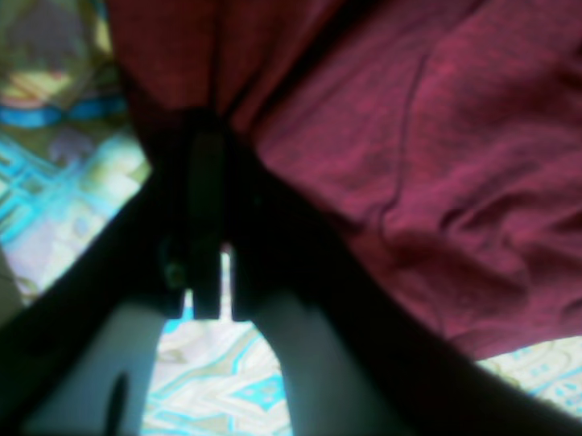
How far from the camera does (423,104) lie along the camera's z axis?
126 mm

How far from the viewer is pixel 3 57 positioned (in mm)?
86

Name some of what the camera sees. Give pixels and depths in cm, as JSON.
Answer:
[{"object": "t-shirt", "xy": [424, 102], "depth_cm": 12.5}]

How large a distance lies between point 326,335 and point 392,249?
9.8cm

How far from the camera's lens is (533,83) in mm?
132

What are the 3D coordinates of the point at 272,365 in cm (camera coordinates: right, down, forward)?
(-0.9, 6.3, 19.4)

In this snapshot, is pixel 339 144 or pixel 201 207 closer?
pixel 201 207

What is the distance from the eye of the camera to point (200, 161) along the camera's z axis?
92mm

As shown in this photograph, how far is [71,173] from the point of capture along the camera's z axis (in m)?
0.11

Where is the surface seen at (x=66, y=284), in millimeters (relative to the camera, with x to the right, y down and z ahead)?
(-35, 10, 64)

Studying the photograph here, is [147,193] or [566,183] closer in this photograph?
[147,193]

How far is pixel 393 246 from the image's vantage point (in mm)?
158

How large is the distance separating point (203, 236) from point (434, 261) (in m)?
0.10

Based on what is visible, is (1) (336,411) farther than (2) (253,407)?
No

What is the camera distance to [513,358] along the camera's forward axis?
0.785 ft

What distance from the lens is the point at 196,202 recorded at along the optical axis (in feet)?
0.30

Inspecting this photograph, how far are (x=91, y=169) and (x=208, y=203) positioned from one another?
4.0 cm
